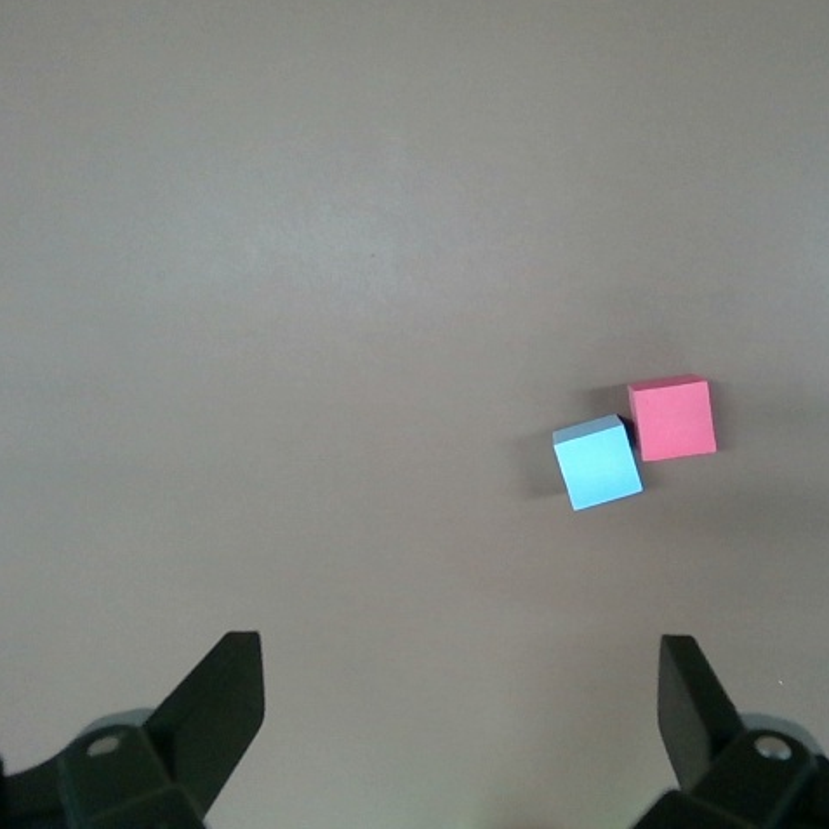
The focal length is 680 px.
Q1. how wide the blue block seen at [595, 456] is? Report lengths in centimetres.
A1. 6.0 centimetres.

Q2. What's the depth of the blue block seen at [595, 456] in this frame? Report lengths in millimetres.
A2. 559 millimetres.

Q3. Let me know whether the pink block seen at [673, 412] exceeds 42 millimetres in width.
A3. Yes.

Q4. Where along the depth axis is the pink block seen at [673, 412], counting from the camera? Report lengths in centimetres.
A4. 55.0 centimetres.

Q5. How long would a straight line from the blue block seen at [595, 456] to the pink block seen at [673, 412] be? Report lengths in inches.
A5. 2.9 inches.

